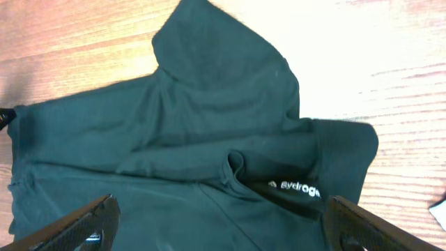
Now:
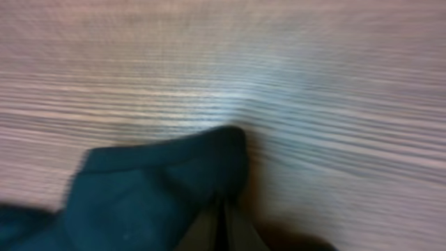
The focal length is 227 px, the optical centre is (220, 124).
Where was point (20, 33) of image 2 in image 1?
out of view
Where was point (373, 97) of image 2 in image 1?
out of view
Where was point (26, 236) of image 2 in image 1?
[142, 87]
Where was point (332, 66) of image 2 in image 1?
out of view
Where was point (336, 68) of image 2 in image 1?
out of view
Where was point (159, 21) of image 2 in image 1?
out of view
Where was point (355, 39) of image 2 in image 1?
out of view
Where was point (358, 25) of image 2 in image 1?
out of view
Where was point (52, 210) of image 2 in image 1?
[150, 74]
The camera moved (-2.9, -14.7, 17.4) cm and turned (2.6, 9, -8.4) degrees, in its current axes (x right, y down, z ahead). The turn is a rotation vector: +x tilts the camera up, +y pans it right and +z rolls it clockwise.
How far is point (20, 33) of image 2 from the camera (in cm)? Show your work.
Match in image 1: out of view, so can't triangulate
Depth by eye ≈ 18.3 cm
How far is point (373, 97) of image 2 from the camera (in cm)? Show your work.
Match in image 1: out of view, so can't triangulate
Depth by eye ≈ 14.4 cm
